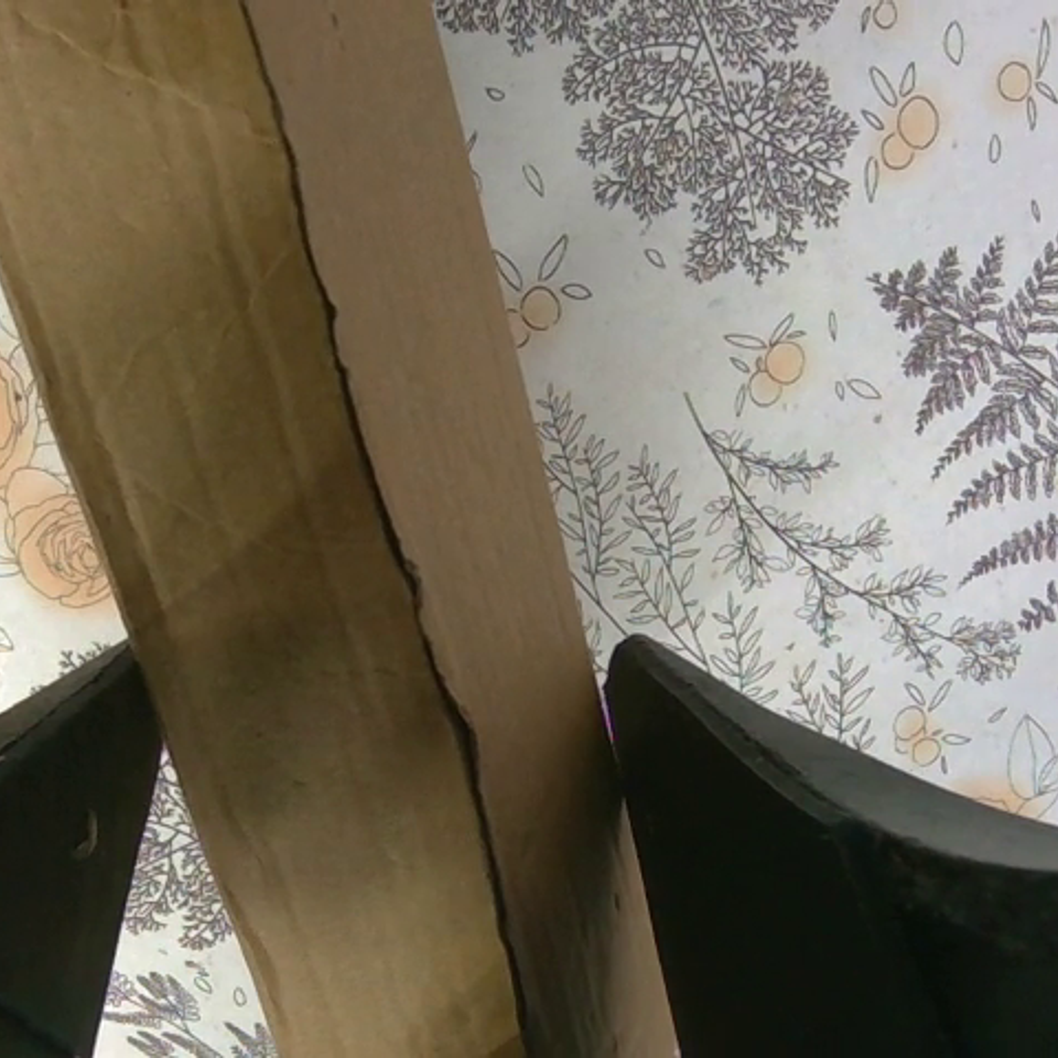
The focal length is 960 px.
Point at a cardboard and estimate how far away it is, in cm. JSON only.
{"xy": [208, 144], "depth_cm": 10.4}
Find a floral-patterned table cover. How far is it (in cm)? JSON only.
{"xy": [891, 225], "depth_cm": 21.9}
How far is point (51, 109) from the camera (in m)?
0.11
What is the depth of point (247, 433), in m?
0.11
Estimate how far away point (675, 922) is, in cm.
11.6
